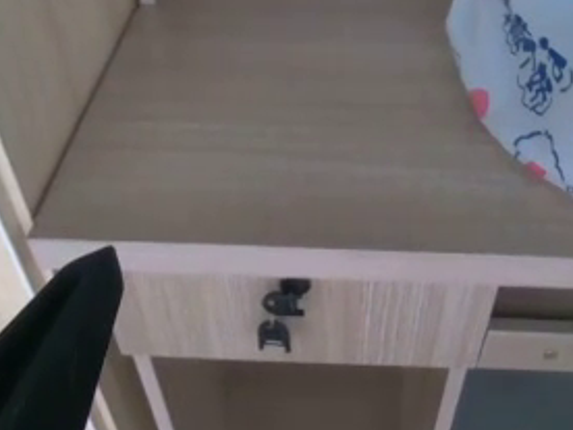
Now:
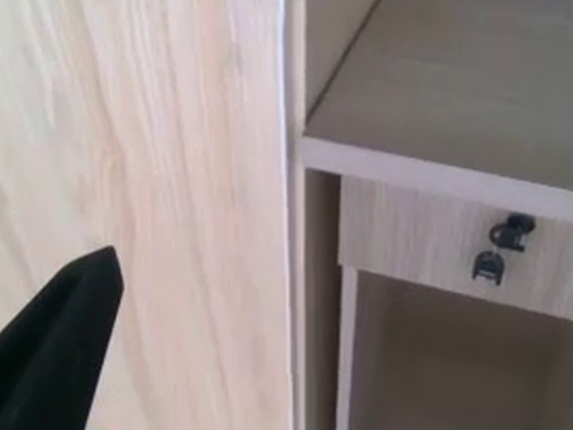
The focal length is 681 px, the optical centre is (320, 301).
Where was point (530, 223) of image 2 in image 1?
[305, 285]
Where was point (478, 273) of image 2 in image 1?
[265, 342]
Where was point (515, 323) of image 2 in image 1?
hidden
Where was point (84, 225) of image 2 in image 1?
out of view
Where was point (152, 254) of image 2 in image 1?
out of view
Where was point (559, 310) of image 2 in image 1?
[362, 358]
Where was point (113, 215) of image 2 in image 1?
out of view
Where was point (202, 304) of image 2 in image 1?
out of view
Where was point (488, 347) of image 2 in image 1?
[337, 370]
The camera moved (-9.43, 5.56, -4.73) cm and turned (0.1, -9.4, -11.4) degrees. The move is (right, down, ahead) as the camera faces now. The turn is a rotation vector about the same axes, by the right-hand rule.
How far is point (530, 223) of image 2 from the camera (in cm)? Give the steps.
In image 1: (305, 285)
Lens distortion: small
Corrected for the turn = (305, 285) rotated by (-0.1, 9.4, 11.4) degrees = (420, 295)
Disparity in x = 420 − 530 = -110 px
Pixels from centre = 420 − 320 = 100 px
Depth = (focal length × move right − pixels from centre × move ahead) / disparity = (681 × (-9.43) − 100 × (-4.73)) / (-110) = (-6421.83 − (-473)) / (-110) = -5948.83 / (-110) = 54.1 cm
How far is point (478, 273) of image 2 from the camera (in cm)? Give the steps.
In image 1: (265, 342)
Lens distortion: small
Corrected for the turn = (265, 342) rotated by (-0.1, 9.4, 11.4) degrees = (369, 343)
Disparity in x = 369 − 478 = -109 px
Pixels from centre = 369 − 320 = 49 px
Depth = (focal length × move right − pixels from centre × move ahead) / disparity = (681 × (-9.43) − 49 × (-4.73)) / (-109) = (-6421.83 − (-231.77)) / (-109) = -6190.06 / (-109) = 56.8 cm
